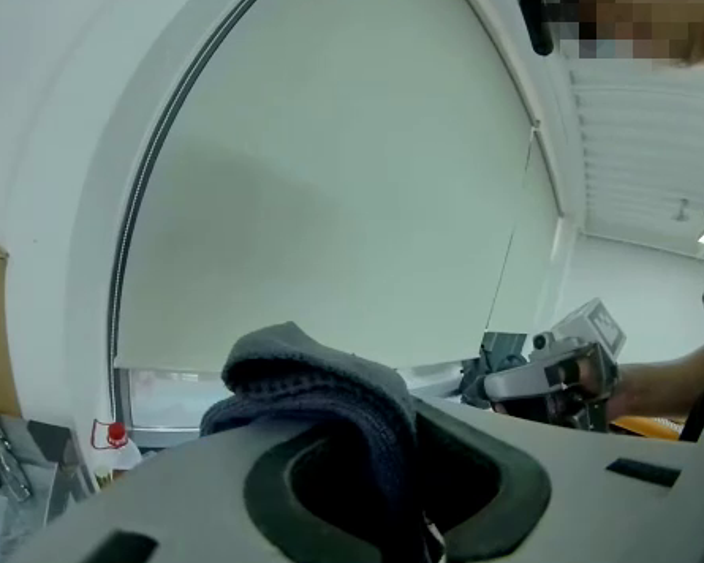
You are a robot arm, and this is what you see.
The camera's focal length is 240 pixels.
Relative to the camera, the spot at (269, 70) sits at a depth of 18 inches.
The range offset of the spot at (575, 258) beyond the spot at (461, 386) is 44 inches.
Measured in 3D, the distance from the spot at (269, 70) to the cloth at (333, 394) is 27 inches.
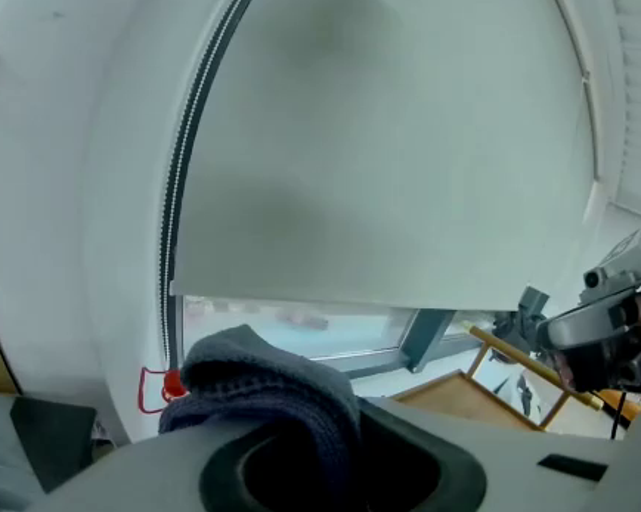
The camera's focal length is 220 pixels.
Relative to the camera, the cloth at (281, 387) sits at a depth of 3 inches.
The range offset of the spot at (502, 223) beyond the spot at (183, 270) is 14 inches.
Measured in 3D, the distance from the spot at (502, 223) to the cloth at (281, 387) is 37 inches.
